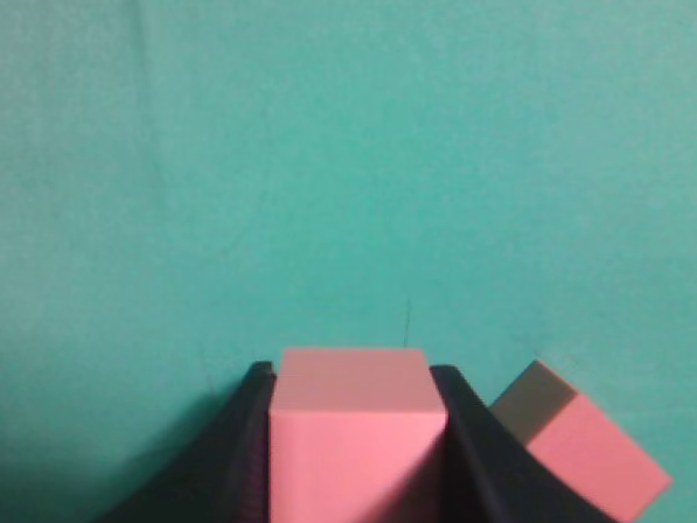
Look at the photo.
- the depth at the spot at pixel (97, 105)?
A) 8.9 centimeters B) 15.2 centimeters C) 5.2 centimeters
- B) 15.2 centimeters
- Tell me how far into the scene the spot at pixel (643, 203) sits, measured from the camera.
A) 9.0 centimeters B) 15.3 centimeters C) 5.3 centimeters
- B) 15.3 centimeters
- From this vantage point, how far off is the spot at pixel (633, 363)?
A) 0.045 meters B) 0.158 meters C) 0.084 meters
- B) 0.158 meters
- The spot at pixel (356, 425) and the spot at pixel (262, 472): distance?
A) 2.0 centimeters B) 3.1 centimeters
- A) 2.0 centimeters
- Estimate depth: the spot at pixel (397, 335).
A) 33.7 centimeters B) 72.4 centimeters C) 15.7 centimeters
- C) 15.7 centimeters
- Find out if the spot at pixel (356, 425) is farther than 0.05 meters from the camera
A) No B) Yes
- B) Yes
